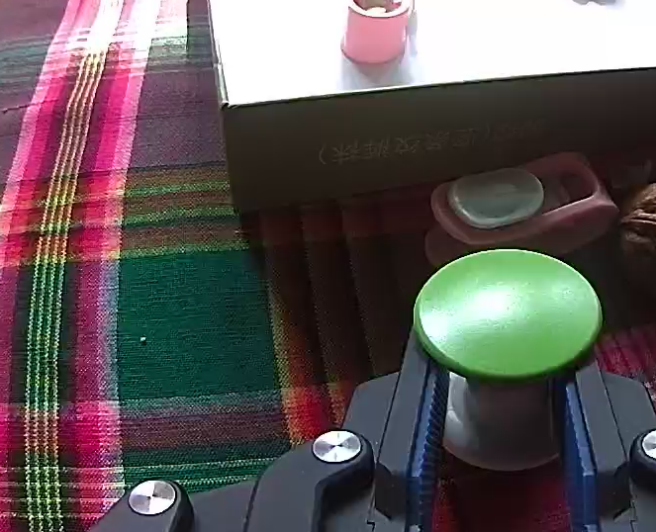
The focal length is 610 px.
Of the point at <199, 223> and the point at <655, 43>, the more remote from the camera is the point at <655, 43>.
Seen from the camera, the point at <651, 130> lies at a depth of 16cm.
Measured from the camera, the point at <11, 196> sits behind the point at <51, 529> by 4cm.
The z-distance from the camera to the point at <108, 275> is 15cm.
